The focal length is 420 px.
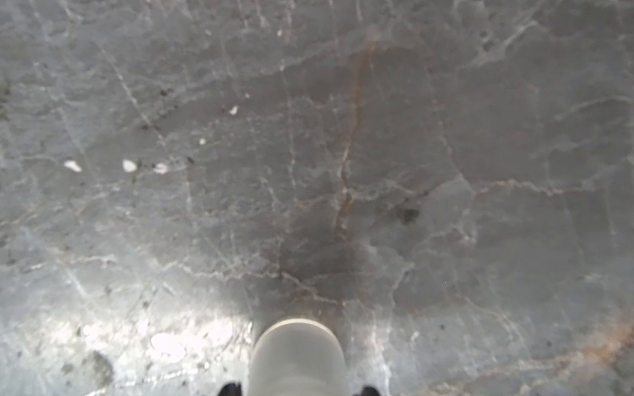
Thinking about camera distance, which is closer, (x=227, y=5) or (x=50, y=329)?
(x=227, y=5)

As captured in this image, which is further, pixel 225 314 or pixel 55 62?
pixel 225 314

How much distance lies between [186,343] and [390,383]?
0.06 meters

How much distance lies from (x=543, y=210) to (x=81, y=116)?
116mm

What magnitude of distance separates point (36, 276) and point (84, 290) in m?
0.01

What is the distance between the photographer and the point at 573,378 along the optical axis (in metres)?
0.13

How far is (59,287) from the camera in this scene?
108 mm

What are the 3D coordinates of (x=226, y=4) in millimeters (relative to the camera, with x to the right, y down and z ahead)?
(-20, -41, 90)

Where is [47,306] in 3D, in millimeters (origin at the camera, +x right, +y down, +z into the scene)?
(-71, 26, 110)

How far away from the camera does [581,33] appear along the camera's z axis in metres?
0.10

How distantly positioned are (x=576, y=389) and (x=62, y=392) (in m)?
0.14

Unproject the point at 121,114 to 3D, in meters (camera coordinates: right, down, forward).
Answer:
(-0.046, -0.019, 0.096)

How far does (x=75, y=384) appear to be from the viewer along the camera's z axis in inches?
4.62

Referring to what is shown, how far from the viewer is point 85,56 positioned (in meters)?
0.09

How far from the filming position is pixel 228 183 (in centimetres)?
10.3

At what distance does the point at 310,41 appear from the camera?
0.308 feet

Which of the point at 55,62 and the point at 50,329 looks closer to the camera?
the point at 55,62

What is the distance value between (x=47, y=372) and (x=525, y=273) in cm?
13.1

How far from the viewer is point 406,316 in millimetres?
117

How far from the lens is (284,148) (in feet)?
0.33

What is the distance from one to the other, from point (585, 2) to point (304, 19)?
64 mm
